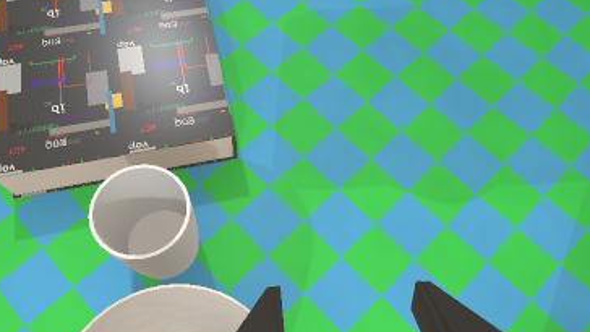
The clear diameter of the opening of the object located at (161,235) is 0.045 m.
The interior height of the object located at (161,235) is 0.057 m.
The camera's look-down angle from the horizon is 64°.
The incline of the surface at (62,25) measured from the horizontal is 0°.
